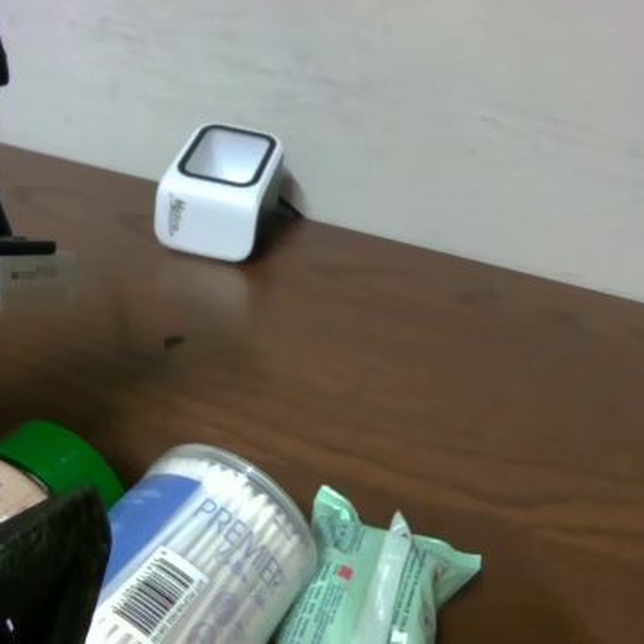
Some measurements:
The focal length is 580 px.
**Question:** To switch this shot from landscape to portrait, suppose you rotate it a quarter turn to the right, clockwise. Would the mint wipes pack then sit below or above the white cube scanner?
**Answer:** below

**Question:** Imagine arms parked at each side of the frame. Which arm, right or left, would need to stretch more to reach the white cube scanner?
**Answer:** right

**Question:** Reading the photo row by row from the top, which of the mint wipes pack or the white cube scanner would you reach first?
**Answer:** the white cube scanner

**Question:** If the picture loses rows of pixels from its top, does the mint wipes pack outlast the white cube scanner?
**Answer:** yes

